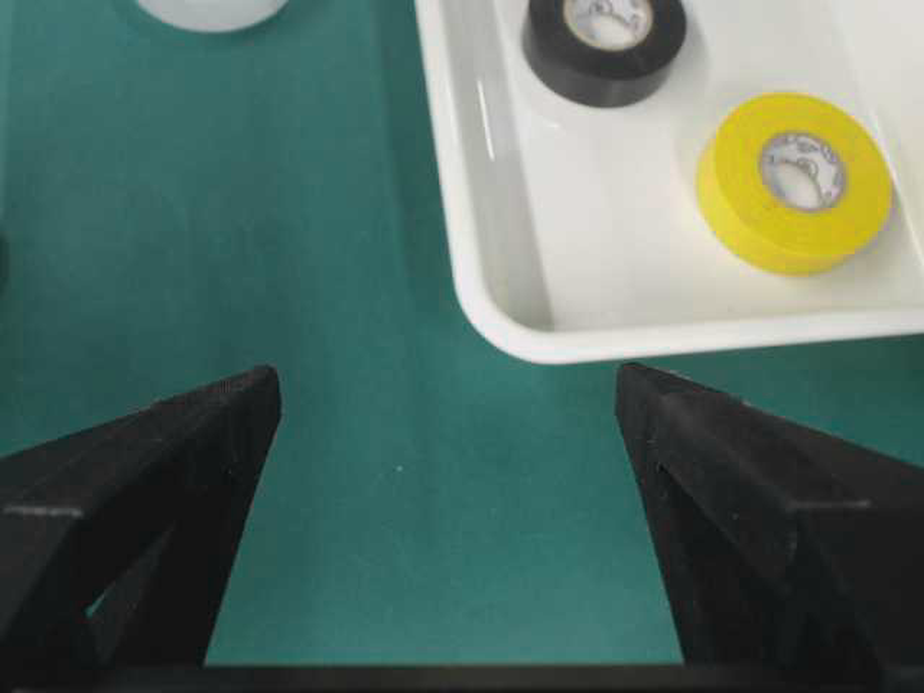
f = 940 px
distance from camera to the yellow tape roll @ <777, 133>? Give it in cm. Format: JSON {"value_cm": 37.4}
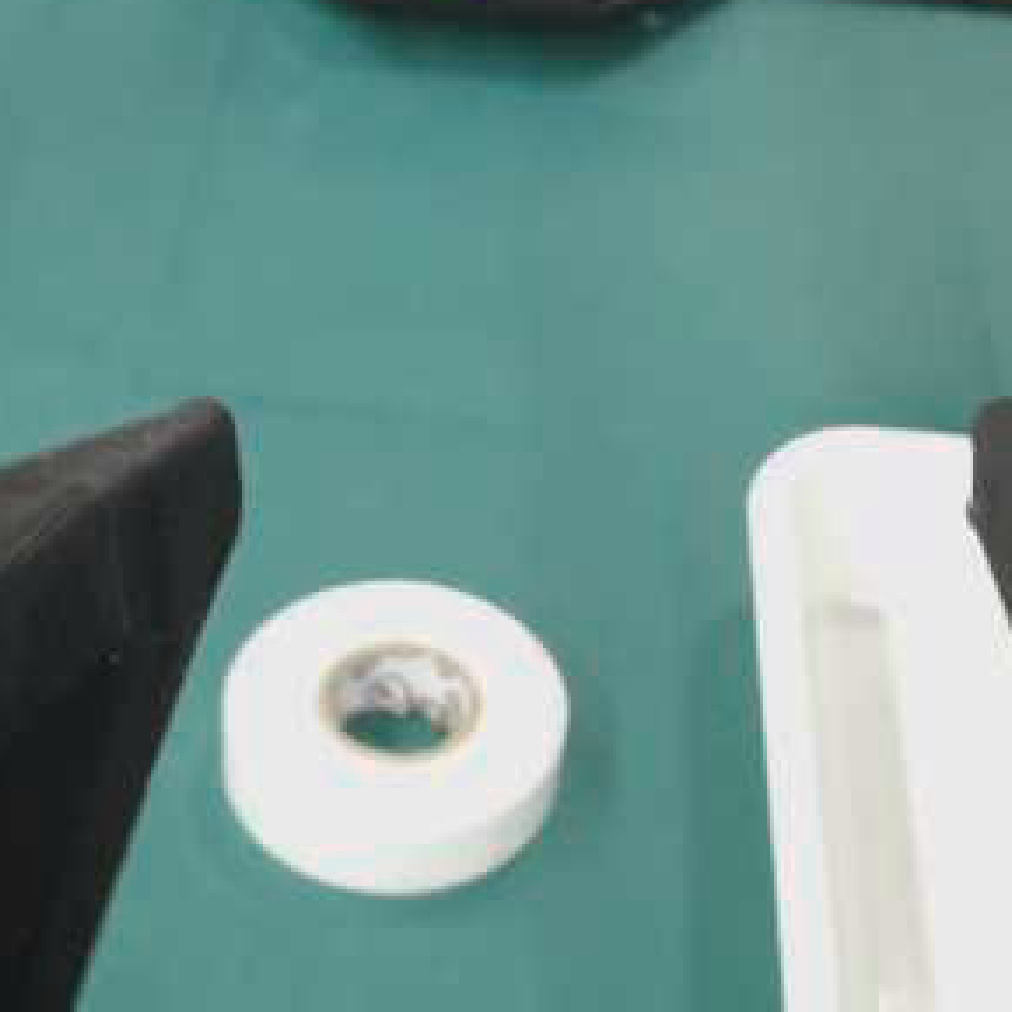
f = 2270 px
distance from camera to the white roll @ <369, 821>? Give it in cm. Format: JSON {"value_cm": 46.5}
